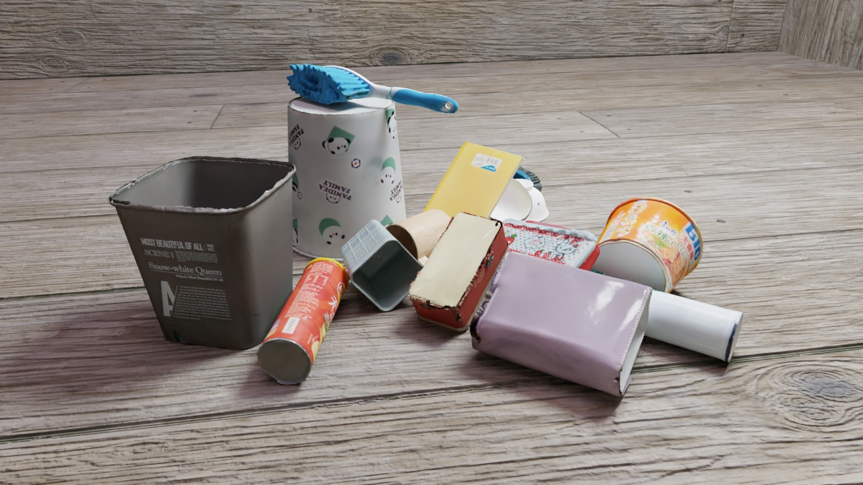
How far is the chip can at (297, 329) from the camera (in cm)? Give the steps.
Opposite edges: (339, 261), (272, 378)
Physical span across the line of sight ≈ 18.4 cm
Apparent span = √((339 − 272)² + (378 − 261)²) = 135 px
Focal length ≈ 620 px
Depth = focal length × physical span / apparent span = 620 × 18.4 / 135 = 84.5 cm
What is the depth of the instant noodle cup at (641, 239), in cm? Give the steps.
Opposite edges: (603, 227), (700, 257)
Physical span across the line of sight ≈ 15.1 cm
Apparent span = √((700 − 603)² + (257 − 227)²) = 102 px
Depth = focal length × physical span / apparent span = 620 × 15.1 / 102 = 91.8 cm
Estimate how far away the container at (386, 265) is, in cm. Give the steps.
Opposite edges: (350, 239), (407, 295)
Physical span across the line of sight ≈ 12.3 cm
Apparent span = √((407 − 350)² + (295 − 239)²) = 80 px
Depth = focal length × physical span / apparent span = 620 × 12.3 / 80 = 95.3 cm
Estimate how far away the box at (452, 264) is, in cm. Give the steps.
Opposite edges: (484, 217), (431, 322)
Physical span across the line of sight ≈ 17.1 cm
Apparent span = √((484 − 431)² + (322 − 217)²) = 118 px
Depth = focal length × physical span / apparent span = 620 × 17.1 / 118 = 89.8 cm
